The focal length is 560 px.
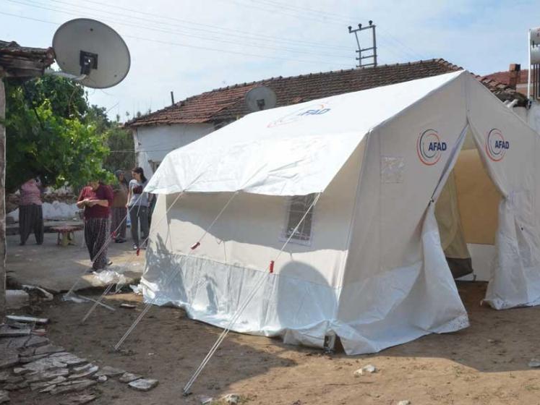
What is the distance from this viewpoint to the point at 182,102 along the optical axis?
20.2m

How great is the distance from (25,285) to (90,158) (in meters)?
2.15

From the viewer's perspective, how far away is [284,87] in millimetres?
17933

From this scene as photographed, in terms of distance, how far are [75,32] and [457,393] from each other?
5.43m

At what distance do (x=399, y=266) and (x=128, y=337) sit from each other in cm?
291

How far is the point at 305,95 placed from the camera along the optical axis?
16.6 meters

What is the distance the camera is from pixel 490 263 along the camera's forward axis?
7.91m

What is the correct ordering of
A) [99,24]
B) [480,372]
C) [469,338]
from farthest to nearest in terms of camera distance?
[99,24]
[469,338]
[480,372]

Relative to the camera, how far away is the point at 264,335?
574cm

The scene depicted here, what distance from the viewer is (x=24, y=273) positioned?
850cm

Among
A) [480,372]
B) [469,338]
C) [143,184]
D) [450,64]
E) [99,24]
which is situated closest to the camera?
[480,372]

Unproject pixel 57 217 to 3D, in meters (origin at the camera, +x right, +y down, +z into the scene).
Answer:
(-7.08, 0.49, 18.84)

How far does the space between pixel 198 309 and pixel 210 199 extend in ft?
4.36

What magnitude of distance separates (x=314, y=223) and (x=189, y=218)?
87.0 inches

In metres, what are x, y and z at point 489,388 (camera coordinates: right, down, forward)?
(1.63, 1.38, 4.16)

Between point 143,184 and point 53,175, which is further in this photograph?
point 143,184

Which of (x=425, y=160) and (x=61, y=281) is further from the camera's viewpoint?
(x=61, y=281)

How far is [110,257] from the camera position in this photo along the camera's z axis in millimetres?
10114

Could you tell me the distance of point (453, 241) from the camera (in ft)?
25.3

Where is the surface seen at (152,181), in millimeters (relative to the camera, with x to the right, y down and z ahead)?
(-1560, -283, 7473)

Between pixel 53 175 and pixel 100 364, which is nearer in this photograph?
pixel 100 364

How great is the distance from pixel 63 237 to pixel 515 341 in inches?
350

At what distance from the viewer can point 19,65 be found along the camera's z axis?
5.80 m
